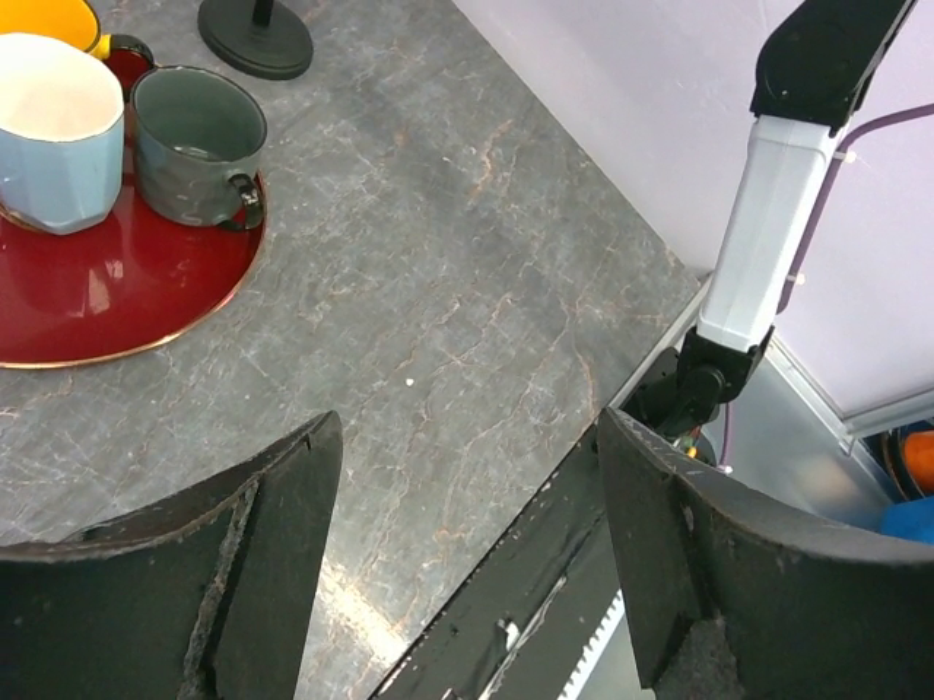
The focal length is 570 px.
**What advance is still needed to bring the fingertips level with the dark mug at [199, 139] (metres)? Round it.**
0.34 m

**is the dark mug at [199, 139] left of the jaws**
Yes

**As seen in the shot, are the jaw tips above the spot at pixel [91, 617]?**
Yes

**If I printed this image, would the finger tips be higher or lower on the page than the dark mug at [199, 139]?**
Lower

